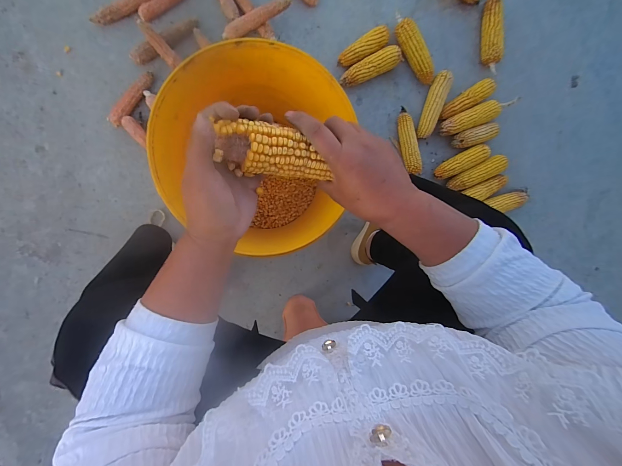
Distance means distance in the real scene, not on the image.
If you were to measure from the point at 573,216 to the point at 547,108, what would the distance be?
12.38 inches

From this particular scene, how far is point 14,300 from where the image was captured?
2.121 feet

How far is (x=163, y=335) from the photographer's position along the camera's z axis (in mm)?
241

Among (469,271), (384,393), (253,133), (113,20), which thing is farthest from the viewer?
(113,20)

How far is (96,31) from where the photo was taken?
0.621 m

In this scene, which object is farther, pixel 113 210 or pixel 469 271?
pixel 113 210

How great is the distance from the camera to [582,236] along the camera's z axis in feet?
2.502

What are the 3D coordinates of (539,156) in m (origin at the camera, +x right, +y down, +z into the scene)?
(0.638, -0.214, 0.753)

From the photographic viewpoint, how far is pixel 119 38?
0.630 m

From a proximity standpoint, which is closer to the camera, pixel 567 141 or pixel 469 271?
pixel 469 271

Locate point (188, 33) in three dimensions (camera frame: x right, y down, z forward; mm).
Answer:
(-291, -474, 640)

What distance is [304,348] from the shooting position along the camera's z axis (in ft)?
0.783

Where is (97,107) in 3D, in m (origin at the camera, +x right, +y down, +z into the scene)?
(-0.506, -0.298, 0.640)

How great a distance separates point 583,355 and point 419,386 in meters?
0.128

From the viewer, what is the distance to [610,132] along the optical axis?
29.58 inches

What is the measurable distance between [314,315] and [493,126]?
681 mm

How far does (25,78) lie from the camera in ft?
2.013

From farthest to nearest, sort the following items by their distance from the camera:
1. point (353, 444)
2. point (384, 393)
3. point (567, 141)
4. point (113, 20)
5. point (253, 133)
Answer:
point (567, 141)
point (113, 20)
point (253, 133)
point (384, 393)
point (353, 444)

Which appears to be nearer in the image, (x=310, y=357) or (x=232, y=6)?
(x=310, y=357)

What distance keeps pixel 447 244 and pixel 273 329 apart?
589mm

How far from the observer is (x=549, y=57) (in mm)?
754

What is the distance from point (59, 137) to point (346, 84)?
2.289ft

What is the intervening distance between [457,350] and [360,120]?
0.665 meters
